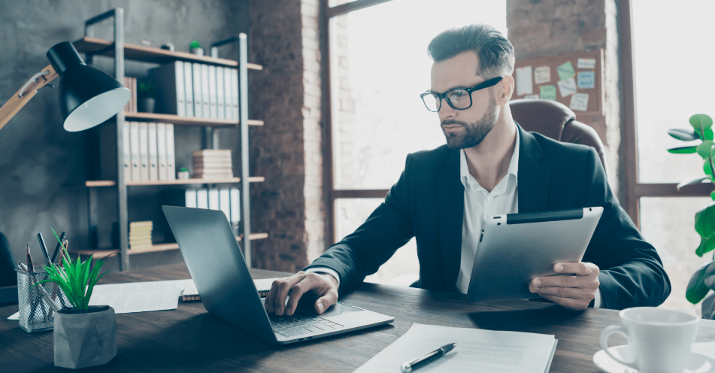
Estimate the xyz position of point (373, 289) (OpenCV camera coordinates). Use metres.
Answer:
(0.04, 0.24, 1.25)

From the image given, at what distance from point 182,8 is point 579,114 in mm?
2699

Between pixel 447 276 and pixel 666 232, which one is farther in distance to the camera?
pixel 666 232

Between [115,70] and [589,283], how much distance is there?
9.26ft

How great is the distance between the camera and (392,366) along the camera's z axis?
0.71 m

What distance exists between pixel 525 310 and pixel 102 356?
717 mm

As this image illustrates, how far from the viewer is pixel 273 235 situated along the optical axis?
411 centimetres

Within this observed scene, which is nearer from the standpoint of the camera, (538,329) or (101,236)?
(538,329)

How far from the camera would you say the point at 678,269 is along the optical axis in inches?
107

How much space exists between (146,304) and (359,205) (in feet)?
9.32

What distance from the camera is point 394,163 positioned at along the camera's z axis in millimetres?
3766

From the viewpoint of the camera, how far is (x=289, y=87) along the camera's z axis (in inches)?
158

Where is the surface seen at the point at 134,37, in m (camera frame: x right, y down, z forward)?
(-1.44, -0.96, 3.51)

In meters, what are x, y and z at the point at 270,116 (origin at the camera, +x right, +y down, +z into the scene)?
(-0.66, -0.53, 4.13)

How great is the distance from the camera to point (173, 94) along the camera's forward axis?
331cm

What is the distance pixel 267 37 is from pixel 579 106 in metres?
2.39

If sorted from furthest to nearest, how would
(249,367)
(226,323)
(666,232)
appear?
(666,232) → (226,323) → (249,367)

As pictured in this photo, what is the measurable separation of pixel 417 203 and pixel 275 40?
9.40 feet

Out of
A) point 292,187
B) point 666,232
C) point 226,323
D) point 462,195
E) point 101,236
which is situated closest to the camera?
point 226,323

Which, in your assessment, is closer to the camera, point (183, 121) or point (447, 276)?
point (447, 276)

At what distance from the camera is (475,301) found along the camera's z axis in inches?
42.4

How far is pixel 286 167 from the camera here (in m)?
4.02

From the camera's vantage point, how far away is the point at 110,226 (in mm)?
3365
